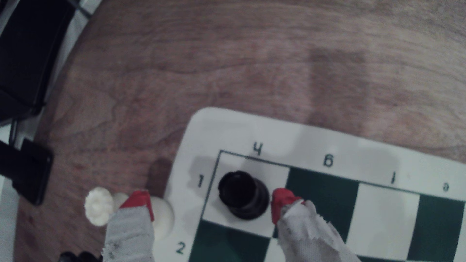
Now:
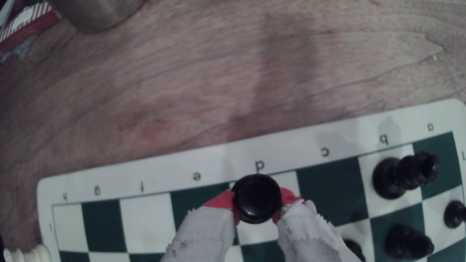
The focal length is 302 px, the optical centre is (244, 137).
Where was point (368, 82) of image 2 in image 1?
out of view
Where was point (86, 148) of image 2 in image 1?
[320, 100]
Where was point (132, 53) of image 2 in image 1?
[392, 30]
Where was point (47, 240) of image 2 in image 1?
[176, 197]
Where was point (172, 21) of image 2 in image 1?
[430, 27]
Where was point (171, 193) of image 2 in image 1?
[421, 194]
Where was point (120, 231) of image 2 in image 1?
[345, 221]
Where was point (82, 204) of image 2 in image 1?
[292, 168]
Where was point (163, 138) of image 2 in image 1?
[423, 135]
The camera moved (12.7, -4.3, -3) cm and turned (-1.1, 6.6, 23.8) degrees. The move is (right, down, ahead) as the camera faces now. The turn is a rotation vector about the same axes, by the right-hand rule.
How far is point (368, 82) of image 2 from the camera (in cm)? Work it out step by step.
Same point in image 1: out of view, so can't triangulate
Depth: about 17.0 cm
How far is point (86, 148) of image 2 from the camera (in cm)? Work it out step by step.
Same point in image 1: (320, 100)
Lens distortion: too large to triangulate
Depth: about 19.2 cm
